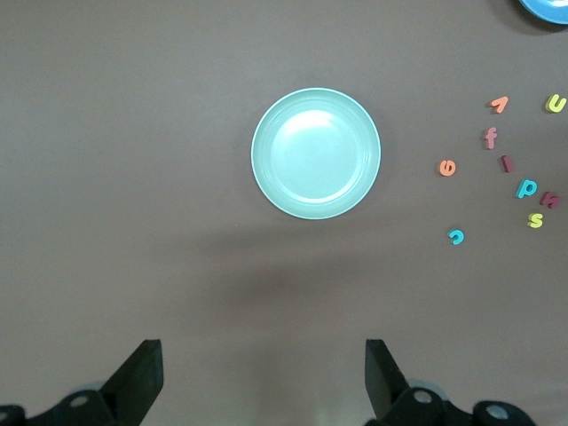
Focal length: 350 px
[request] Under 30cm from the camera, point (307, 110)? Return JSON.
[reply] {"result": false}
